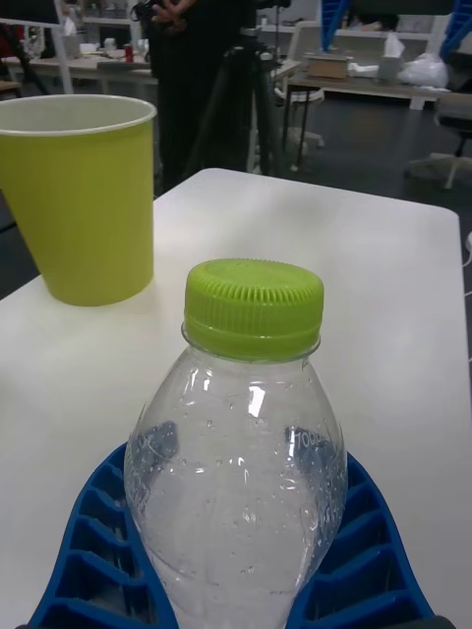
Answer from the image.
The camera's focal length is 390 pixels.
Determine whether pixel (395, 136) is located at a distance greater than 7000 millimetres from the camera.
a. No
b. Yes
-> a. No
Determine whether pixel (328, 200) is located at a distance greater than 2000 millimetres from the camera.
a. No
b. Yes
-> a. No
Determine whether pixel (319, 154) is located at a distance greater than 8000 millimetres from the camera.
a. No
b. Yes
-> a. No
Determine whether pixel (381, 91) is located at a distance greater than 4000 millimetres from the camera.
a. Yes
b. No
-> b. No
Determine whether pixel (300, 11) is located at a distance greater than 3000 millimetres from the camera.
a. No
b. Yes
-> b. Yes
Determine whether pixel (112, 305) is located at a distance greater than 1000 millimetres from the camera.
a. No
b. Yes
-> a. No
